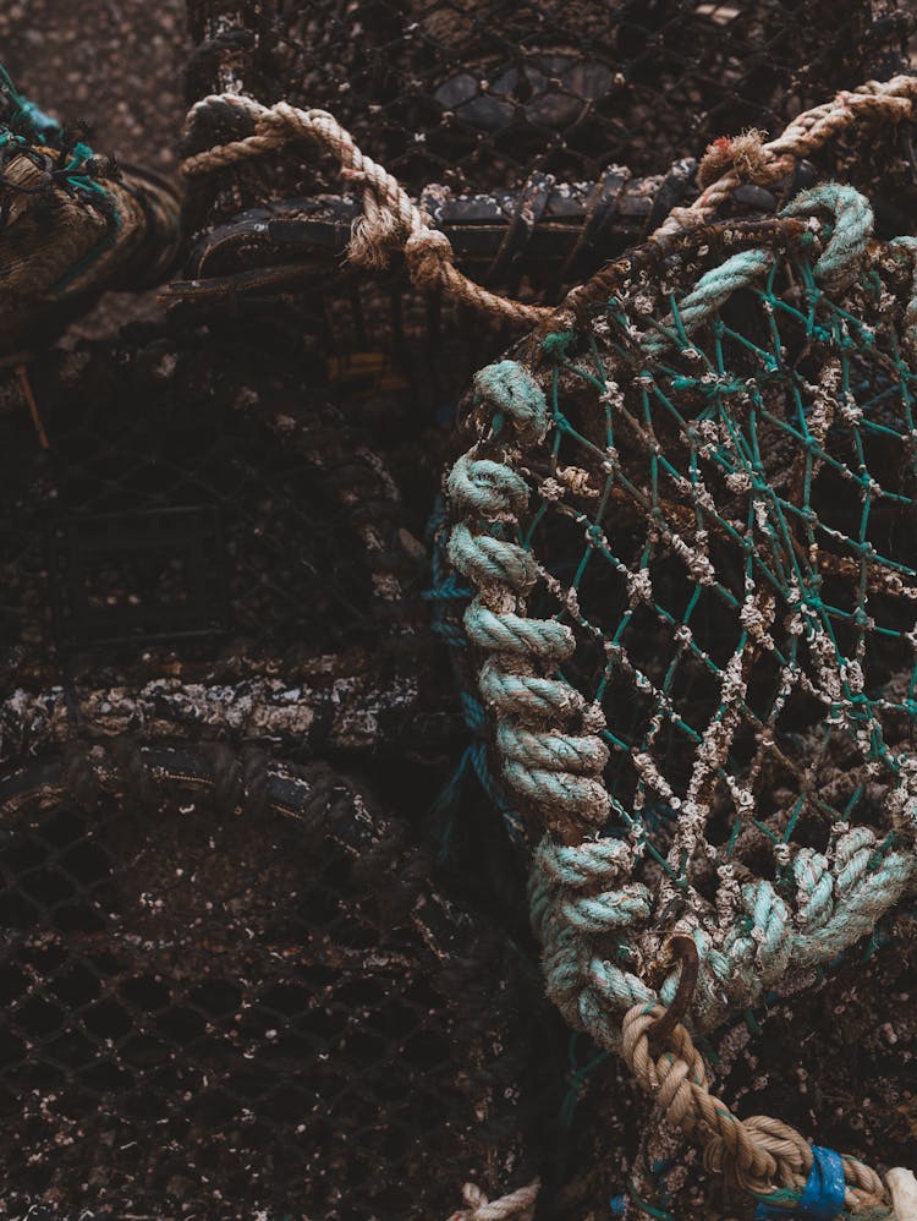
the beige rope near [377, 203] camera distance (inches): 30.7
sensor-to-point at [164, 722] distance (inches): 32.7
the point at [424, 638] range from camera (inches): 33.3
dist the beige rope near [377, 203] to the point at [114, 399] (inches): 7.0
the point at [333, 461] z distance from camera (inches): 33.8
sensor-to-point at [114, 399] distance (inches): 34.3
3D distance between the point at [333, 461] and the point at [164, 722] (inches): 5.8
